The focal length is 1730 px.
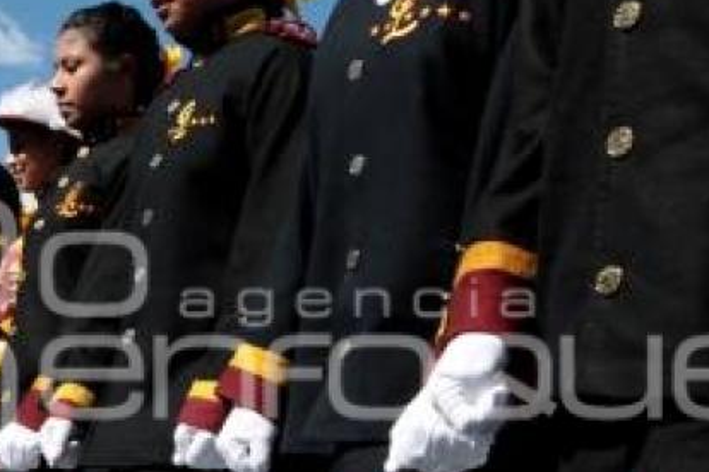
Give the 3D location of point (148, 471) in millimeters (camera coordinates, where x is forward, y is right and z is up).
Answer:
(3222, -387, -442)

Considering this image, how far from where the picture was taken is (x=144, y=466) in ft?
10.6

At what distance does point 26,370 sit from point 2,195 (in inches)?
82.8

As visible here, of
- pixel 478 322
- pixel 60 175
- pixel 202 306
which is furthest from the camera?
pixel 60 175

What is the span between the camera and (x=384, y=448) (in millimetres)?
2381

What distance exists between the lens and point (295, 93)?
3430 mm

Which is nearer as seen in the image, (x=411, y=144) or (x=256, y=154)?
(x=411, y=144)

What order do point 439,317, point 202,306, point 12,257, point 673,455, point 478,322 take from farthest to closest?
point 12,257, point 202,306, point 439,317, point 478,322, point 673,455

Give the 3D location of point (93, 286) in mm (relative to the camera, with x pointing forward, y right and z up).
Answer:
(3719, -564, -108)

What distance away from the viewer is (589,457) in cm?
185

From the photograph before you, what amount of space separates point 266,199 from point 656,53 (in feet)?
5.14

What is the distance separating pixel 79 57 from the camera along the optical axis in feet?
13.8

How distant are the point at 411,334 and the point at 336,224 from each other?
0.85 ft

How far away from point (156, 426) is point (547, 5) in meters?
1.39

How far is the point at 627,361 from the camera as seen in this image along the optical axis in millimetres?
1794

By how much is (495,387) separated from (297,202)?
3.27 ft

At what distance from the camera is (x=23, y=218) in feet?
18.4

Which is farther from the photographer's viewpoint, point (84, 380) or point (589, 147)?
point (84, 380)

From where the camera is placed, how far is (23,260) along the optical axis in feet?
14.1

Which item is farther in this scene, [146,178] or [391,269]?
[146,178]

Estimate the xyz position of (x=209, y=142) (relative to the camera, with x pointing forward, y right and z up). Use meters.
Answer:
(3.45, -0.29, 0.19)

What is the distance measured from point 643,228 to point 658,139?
98 mm

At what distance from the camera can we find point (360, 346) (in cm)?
253
